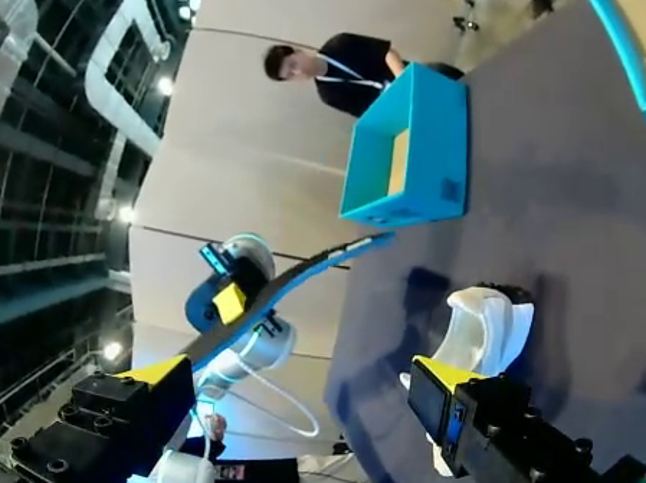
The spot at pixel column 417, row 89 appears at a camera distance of 0.52 m.
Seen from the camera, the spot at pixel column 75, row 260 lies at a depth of 4.47 m.
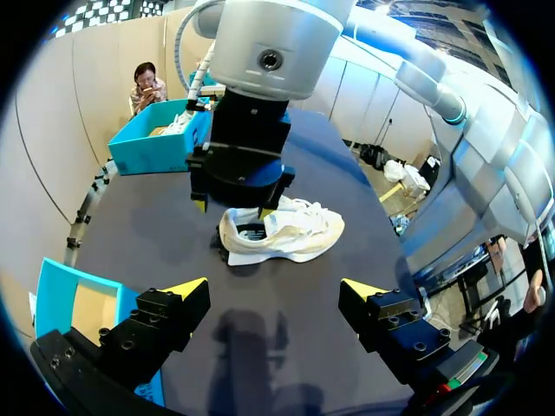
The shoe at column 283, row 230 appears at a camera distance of 0.32 m.
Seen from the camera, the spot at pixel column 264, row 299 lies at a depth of 0.34 m.
